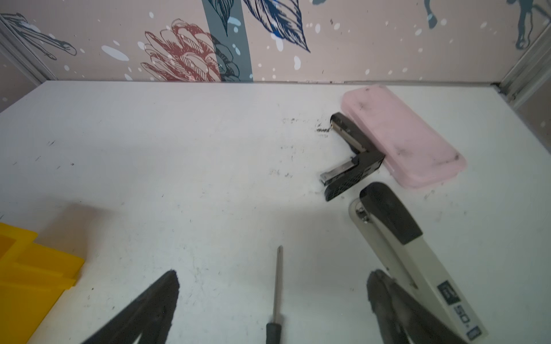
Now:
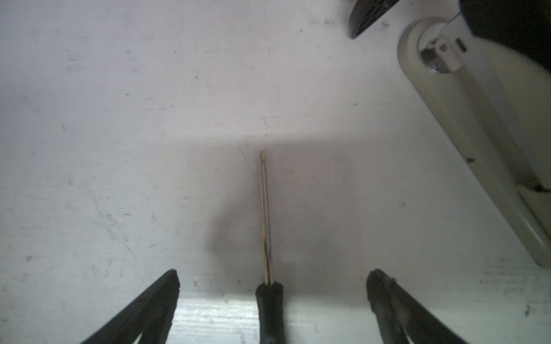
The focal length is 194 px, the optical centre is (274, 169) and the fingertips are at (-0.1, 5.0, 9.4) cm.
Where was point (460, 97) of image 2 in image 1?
[376, 235]
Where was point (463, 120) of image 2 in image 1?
[379, 246]
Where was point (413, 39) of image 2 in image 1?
[353, 206]
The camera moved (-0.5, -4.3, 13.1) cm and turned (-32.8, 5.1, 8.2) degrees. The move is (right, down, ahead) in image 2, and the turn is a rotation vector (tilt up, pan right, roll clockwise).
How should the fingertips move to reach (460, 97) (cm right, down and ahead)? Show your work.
In image 1: (376, 235)
Lens distortion: small
With the camera's turn undone = (376, 235) rotated by (32.8, -5.1, -8.2) degrees = (354, 107)
Shift in x = 354 - 460 = -106 px
Pixels from centre = 354 - 274 = 80 px
Depth = (focal length * move right - pixels from centre * move ahead) / shift = (194 * (-0.5) - 80 * 13.1) / (-106) = (-97 - 1048) / (-106) = -1145 / (-106) = 10.8 cm
Right of the camera ~ 10.4 cm
Down from the camera ~ -3.8 cm
Offset = (right, down, depth) - fingertips = (10.4, -3.8, 10.8) - (-0.1, 5.0, 9.4) = (10.5, -8.8, 1.4) cm
Is that point where the fingertips would close? no
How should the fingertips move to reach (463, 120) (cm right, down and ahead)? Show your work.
In image 1: (379, 246)
Lens distortion: small
With the camera's turn undone = (379, 246) rotated by (32.8, -5.1, -8.2) degrees = (356, 117)
Shift in x = 356 - 463 = -107 px
Pixels from centre = 356 - 274 = 82 px
Depth = (focal length * move right - pixels from centre * move ahead) / shift = (194 * (-0.5) - 82 * 13.1) / (-107) = (-97 - 1074.2) / (-107) = -1171.2 / (-107) = 10.9 cm
Right of the camera ~ 10.7 cm
Down from the camera ~ -2.6 cm
Offset = (right, down, depth) - fingertips = (10.7, -2.6, 10.9) - (-0.1, 5.0, 9.4) = (10.8, -7.6, 1.5) cm
Is that point where the fingertips would close? no
